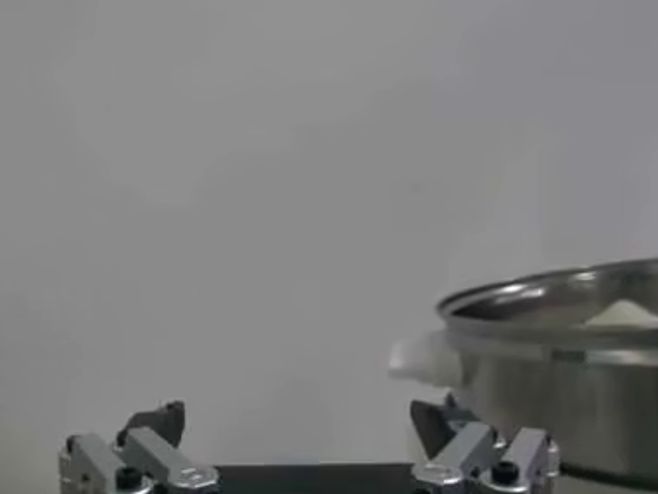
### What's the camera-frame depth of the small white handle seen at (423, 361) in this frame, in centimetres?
The small white handle seen at (423, 361) sits about 34.8cm away.

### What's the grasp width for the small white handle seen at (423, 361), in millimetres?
It's about 43mm across.

